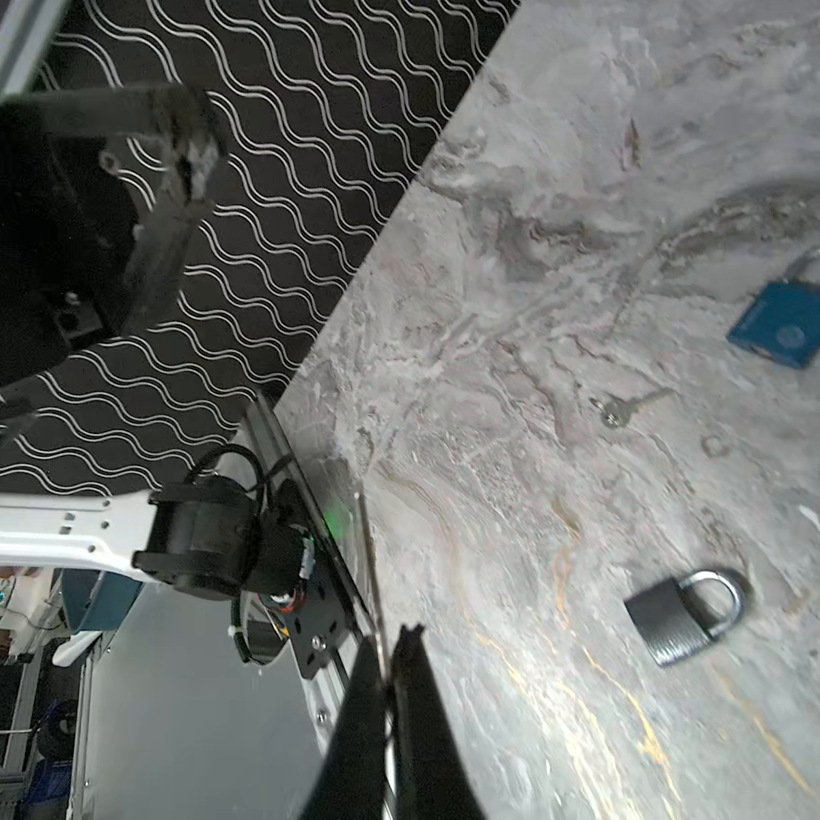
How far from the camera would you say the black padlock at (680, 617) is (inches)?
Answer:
Around 8.8 inches.
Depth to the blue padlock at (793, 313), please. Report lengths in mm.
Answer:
Around 233 millimeters.
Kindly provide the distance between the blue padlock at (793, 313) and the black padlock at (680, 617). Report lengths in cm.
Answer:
Around 15.5 centimeters.
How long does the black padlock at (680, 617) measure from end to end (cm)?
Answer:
Around 5.4 centimeters.
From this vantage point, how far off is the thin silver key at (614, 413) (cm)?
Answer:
Around 29.5 centimeters.
